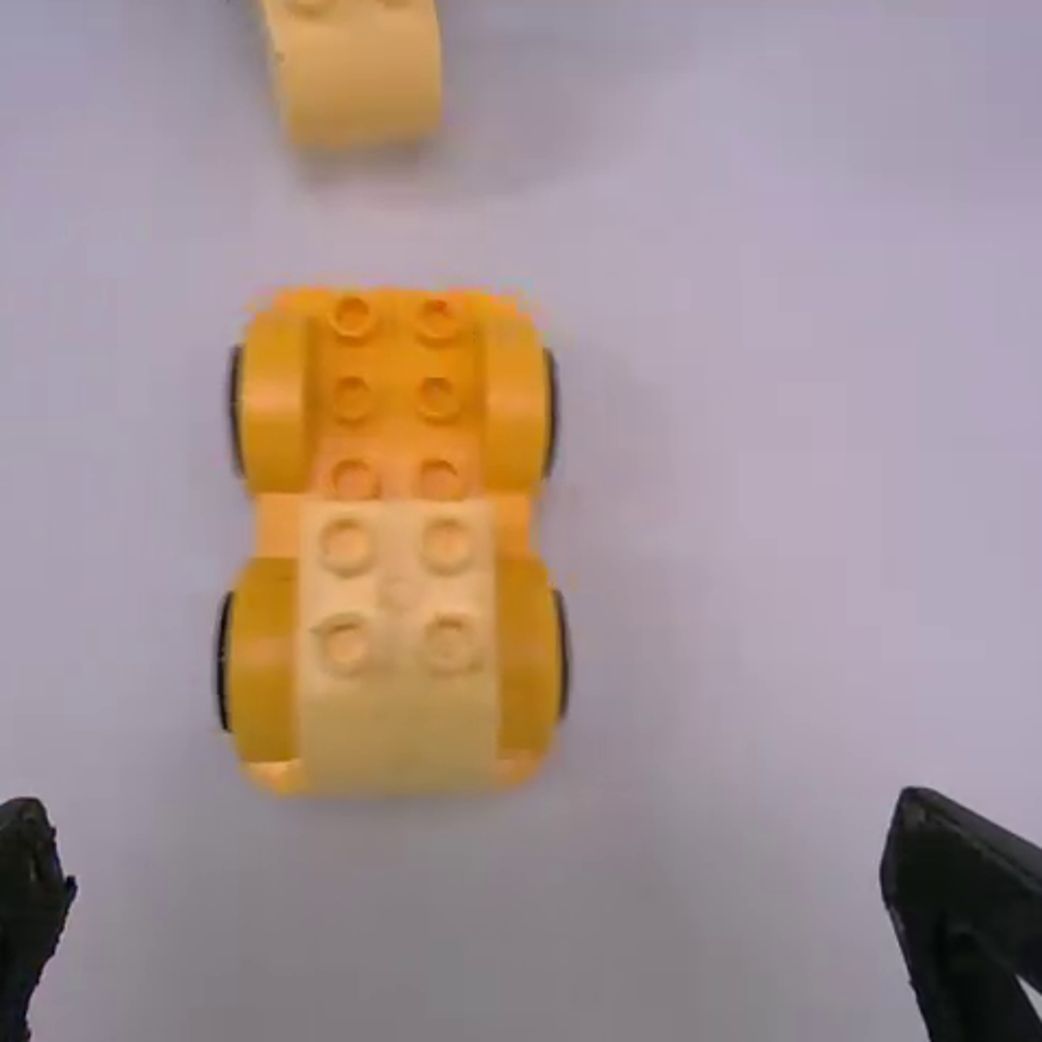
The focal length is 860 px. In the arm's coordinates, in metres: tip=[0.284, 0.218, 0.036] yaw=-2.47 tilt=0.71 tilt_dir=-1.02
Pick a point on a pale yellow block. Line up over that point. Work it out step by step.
Pale yellow block: at (398, 652)
Spot straight below the gripper: (436, 801)
Error right in the picture ≈ -0.008 m
Error up in the picture ≈ 0.025 m
Picture right, in the arm's axes = (cos(yaw), sin(yaw)) = (cos(-2.47), sin(-2.47)) = (-0.783, -0.622)
Picture up, in the arm's axes = (-sin(yaw), cos(yaw)) = (0.622, -0.783)
Move = error right * picture right + error up * picture up = -0.008 * (-0.783, -0.622) + 0.025 * (0.622, -0.783) = (0.022, -0.015) m
Goal = tip + move = (0.284, 0.218) + (0.022, -0.015) = (0.306, 0.203) m
Length of the move = sqrt(0.022^2 + (-0.015)^2) = 0.027 m
Lined up already (within 0.02 m)? 0.027 >= 0.02, so no
